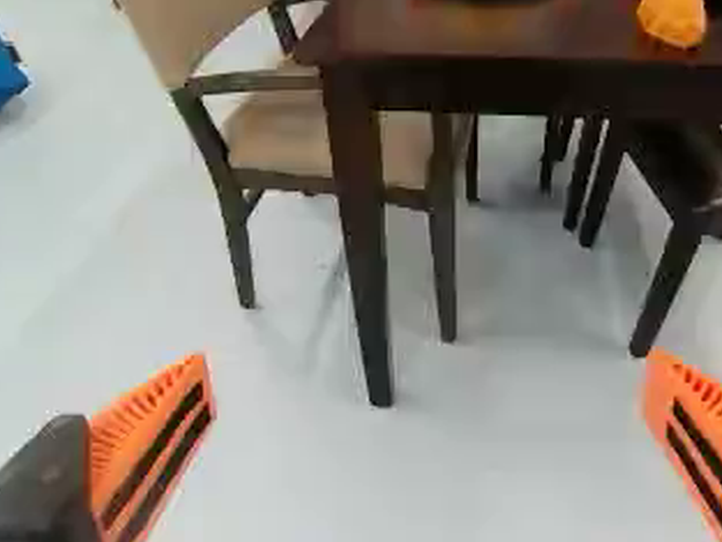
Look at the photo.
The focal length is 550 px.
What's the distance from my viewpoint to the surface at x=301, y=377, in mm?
1179 mm.
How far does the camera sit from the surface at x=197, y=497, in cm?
102.1 cm.
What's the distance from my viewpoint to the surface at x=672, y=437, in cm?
15.4 cm.
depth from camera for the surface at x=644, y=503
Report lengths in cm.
90.7 cm.
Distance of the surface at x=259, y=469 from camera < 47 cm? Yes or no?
No.
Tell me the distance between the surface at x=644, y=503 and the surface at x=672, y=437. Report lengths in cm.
92.3 cm.
